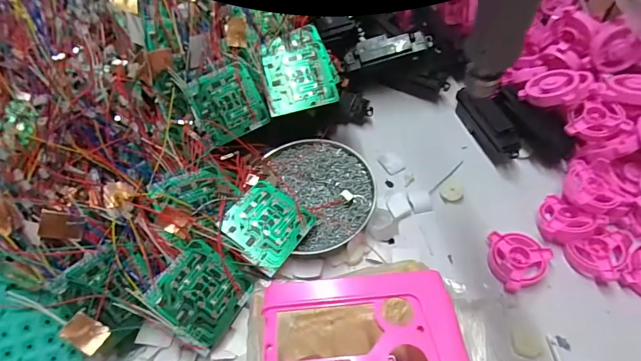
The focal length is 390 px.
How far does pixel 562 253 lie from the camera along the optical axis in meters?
0.369

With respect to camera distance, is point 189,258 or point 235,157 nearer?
point 189,258

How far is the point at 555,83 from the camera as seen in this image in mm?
397

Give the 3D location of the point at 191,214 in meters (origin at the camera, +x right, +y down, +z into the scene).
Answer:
(-0.117, 0.031, 0.354)

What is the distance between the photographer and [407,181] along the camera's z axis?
42.8 cm

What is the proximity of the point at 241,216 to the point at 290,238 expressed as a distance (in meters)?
0.052

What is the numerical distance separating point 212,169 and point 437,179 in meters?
0.236

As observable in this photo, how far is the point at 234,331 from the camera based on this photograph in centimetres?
35.0

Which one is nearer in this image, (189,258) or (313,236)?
(189,258)

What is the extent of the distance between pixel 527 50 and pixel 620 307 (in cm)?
29.7

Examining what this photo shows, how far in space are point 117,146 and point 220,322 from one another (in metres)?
0.182

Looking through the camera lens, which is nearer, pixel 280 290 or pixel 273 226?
pixel 280 290

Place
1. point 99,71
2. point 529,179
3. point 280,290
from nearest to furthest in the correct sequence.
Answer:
point 280,290
point 99,71
point 529,179

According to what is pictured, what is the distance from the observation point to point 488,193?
418 millimetres

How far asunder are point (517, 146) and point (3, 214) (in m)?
0.469

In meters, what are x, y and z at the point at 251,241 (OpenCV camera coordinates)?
(-0.064, 0.056, 0.363)

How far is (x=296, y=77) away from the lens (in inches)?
16.32

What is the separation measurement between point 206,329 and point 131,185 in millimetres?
142

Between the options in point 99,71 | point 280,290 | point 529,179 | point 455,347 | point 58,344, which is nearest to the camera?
point 455,347

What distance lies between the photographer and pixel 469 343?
0.332m

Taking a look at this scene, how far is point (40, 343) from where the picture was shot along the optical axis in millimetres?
320

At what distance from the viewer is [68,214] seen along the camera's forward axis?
32.2 centimetres

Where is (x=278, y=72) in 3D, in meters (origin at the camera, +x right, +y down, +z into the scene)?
(-0.045, -0.115, 0.417)
